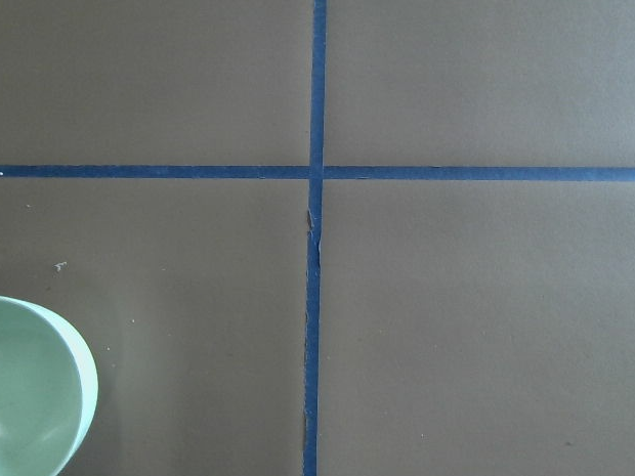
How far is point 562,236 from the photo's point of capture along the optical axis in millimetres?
345

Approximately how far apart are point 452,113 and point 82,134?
28.7 cm

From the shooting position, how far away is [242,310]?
35.8 centimetres

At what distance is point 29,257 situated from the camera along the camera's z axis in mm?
371

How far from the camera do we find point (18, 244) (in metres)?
0.372

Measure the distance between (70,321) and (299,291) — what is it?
18.1 centimetres

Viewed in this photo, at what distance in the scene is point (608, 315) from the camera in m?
0.340

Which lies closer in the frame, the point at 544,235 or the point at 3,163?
the point at 544,235

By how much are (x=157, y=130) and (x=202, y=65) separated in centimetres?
6.2

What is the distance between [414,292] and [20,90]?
349 mm

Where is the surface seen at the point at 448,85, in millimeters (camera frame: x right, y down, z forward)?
(98, -114, 355)

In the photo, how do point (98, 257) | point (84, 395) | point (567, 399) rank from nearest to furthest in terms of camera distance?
point (84, 395) → point (567, 399) → point (98, 257)

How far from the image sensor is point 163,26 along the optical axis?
37.2cm

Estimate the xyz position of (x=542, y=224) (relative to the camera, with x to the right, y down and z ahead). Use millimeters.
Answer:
(164, -10, 346)

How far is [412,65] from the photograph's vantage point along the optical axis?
35.7 centimetres

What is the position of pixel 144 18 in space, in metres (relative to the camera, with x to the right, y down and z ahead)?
(-0.137, -0.174, 0.373)

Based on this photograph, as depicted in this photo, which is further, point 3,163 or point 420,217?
point 3,163

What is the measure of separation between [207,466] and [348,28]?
0.348m

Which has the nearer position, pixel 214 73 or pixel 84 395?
pixel 84 395

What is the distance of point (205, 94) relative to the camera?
367 millimetres

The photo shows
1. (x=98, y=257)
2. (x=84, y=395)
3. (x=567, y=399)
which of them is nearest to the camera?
(x=84, y=395)

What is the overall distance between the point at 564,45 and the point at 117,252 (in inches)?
14.66

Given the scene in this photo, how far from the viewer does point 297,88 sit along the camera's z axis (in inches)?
14.27
